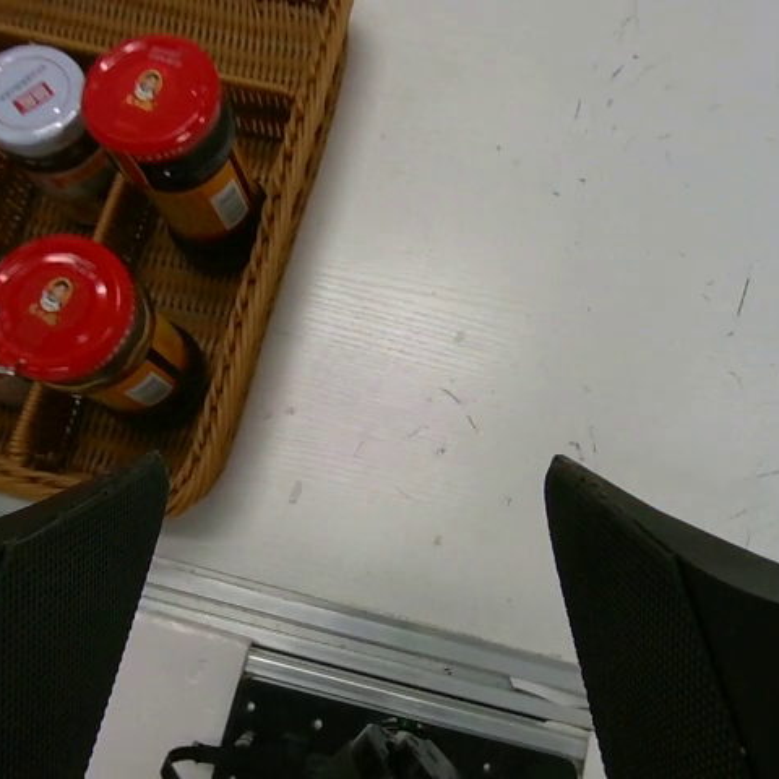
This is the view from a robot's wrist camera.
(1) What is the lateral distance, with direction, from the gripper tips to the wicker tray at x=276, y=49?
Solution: left by 7.1cm
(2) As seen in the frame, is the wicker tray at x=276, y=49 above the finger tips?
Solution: yes
